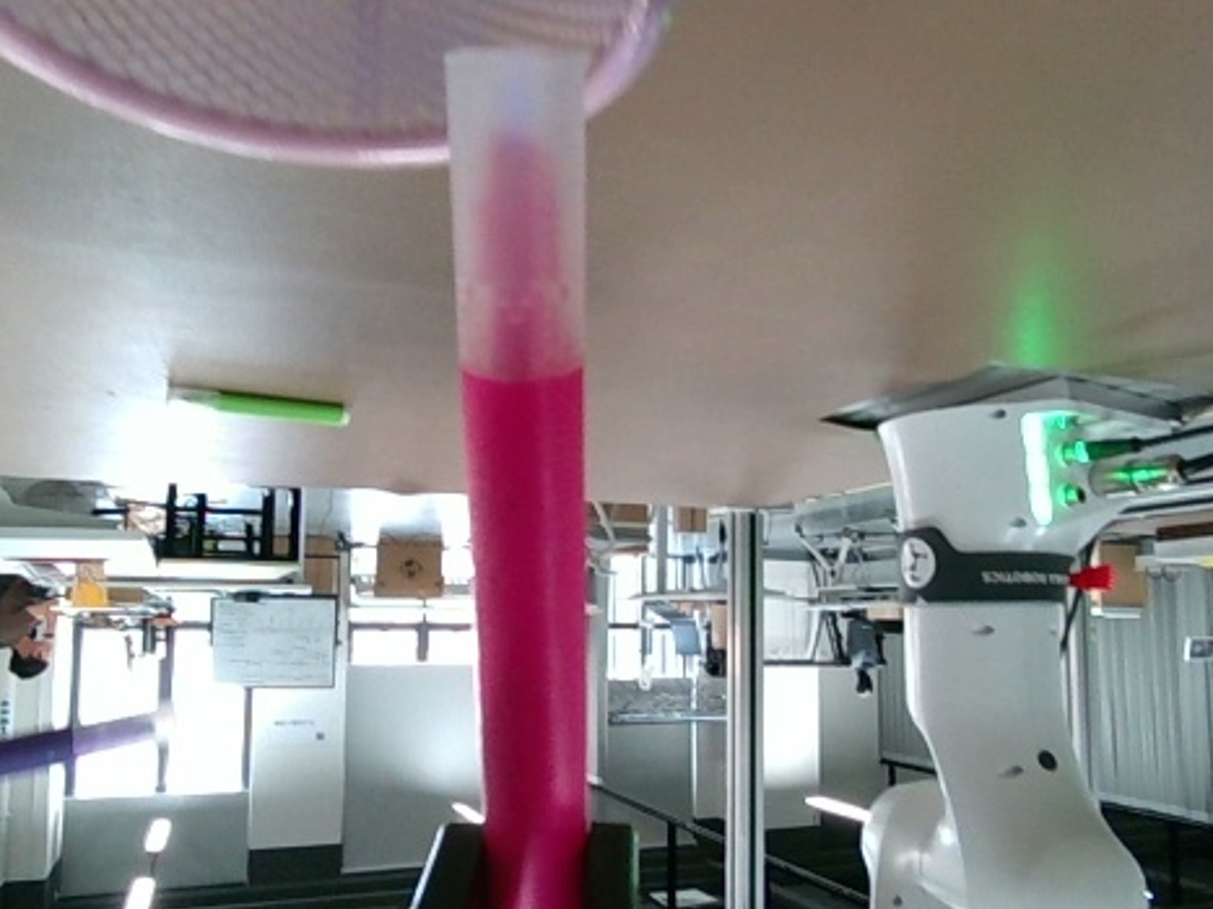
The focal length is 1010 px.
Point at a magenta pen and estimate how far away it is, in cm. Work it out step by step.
Pixel: (528, 512)
Endpoints: (470, 520), (584, 520)
Span in pixels = 584 - 470 = 114 px
Actual span ≈ 1.3 cm
Distance = focal length × actual span / span in pixels = 1010 × 1.3 / 114 = 11.5 cm
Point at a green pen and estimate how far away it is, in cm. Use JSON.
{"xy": [261, 403], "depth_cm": 73.4}
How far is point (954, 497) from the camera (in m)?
0.689
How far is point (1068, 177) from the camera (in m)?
0.367
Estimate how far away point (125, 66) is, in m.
0.141
